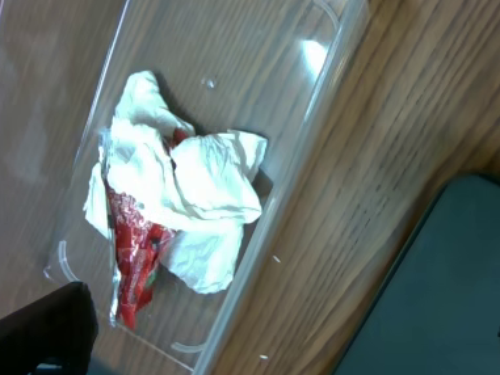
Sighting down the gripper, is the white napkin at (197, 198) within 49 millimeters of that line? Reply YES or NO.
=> NO
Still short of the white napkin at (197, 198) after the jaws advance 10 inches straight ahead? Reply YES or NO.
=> NO
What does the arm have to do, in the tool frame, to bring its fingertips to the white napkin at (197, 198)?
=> left: 62 millimeters, down: 64 millimeters, forward: 152 millimeters
